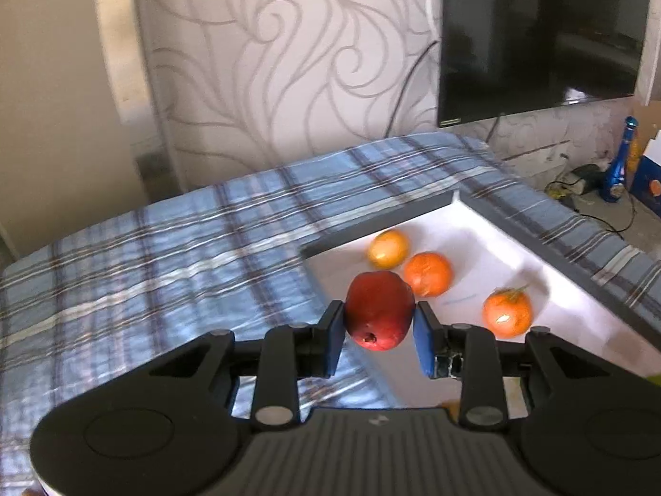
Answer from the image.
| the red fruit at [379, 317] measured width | 27 mm |
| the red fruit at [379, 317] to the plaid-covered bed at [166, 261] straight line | 292 mm |
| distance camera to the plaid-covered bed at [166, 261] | 322 mm |
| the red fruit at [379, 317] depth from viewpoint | 132 mm |
